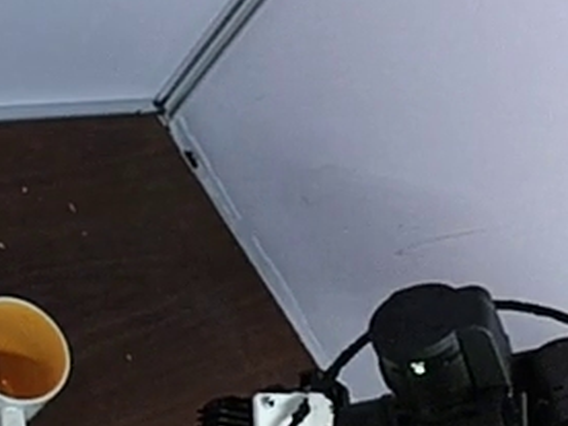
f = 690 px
[INFO] point (217, 387) distance from viewpoint: 74 centimeters.
[INFO] point (89, 363) distance from viewpoint: 65 centimeters.
[INFO] point (519, 124) distance from viewpoint: 74 centimeters.
[INFO] point (87, 424) distance from viewpoint: 61 centimeters.
[INFO] point (99, 268) distance from viewpoint: 73 centimeters.
